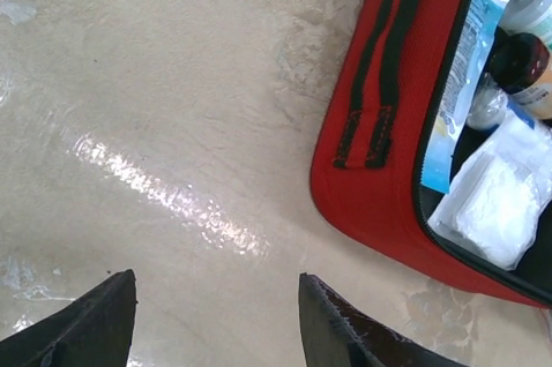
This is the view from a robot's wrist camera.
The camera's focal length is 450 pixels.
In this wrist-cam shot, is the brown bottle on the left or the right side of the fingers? Right
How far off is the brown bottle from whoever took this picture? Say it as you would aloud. Thirty-two centimetres
